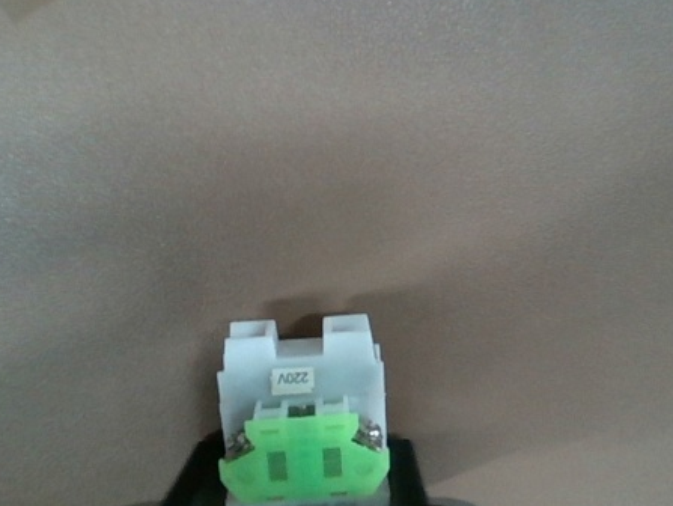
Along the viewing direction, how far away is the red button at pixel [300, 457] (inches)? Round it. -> around 5 in
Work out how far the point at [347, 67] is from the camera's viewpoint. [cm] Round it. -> around 13 cm
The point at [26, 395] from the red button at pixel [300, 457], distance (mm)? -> around 73 mm
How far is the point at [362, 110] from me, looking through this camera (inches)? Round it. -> around 5 in
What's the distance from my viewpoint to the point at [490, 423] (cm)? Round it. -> around 15 cm
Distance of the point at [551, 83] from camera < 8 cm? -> no
